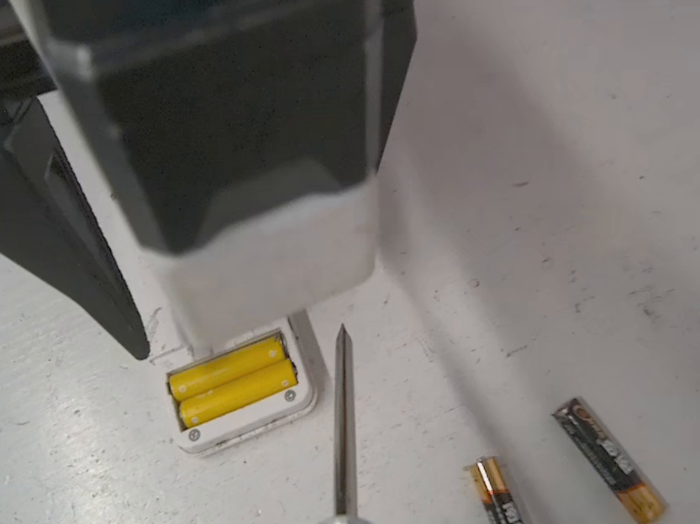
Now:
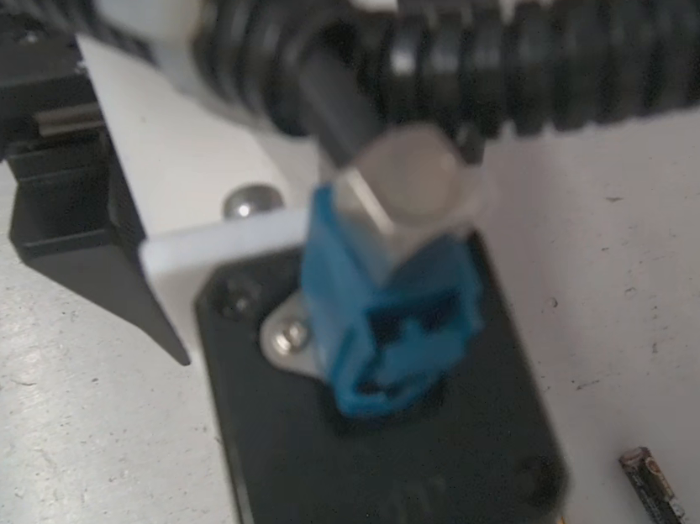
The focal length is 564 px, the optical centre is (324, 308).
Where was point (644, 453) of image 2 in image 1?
[574, 402]
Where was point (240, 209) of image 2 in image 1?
moved
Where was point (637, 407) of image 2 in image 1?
[566, 364]
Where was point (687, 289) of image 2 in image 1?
[601, 250]
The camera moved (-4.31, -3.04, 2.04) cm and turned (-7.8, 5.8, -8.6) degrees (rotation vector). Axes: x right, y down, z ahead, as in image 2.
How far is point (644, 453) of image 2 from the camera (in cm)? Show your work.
Same point in image 1: (574, 402)
Lens distortion: small, but non-square pixels can throw off triangulation
Depth by eye ≈ 18.9 cm
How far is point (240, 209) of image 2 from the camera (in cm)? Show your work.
Same point in image 1: it moved, so can't triangulate
Depth by eye ≈ 7.4 cm
